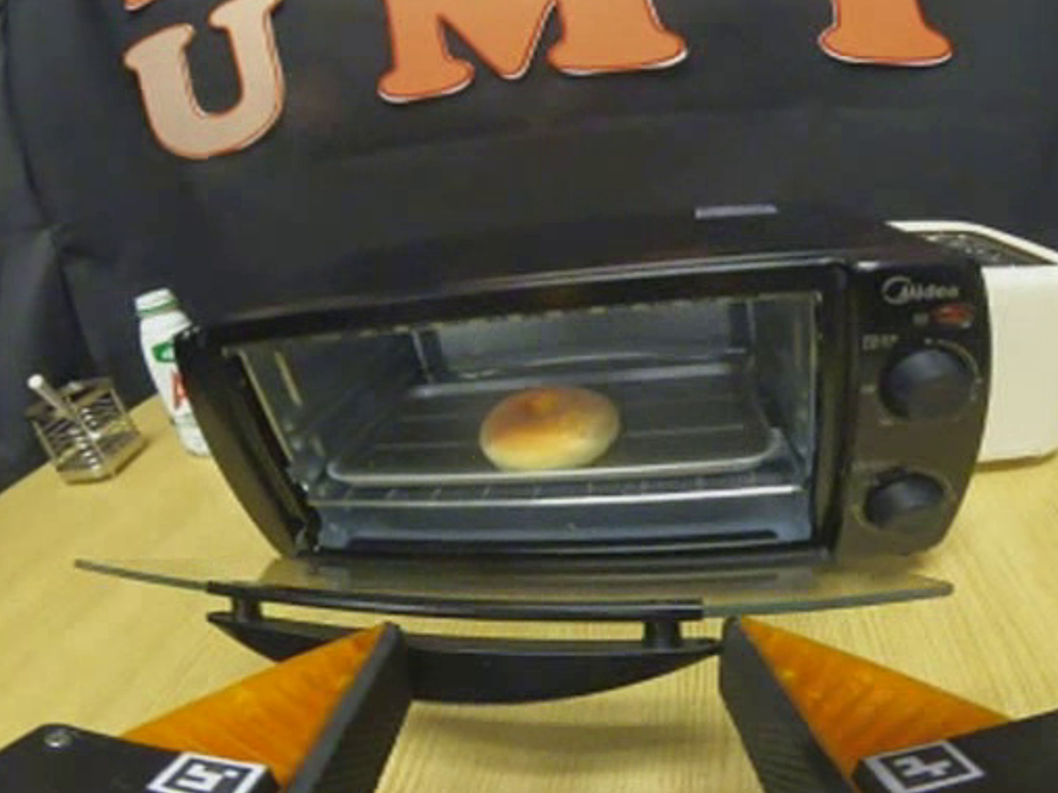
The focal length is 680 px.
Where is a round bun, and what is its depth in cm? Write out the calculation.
Location: (546, 431)
Edges: (482, 427), (619, 427)
Size in the image = 619 - 482 = 137 px
Real size ~ 7.0 cm
Distance from the camera = focal length * real size / size in the image = 680 * 7.0 / 137 = 34.7 cm
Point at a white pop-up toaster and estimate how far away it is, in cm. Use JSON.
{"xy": [1036, 282], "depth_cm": 31.8}
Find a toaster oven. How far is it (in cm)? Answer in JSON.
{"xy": [398, 386], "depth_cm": 45.3}
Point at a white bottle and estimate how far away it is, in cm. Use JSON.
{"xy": [157, 313], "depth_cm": 54.7}
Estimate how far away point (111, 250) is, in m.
0.96
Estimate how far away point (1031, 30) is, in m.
0.60
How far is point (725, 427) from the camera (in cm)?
34.8
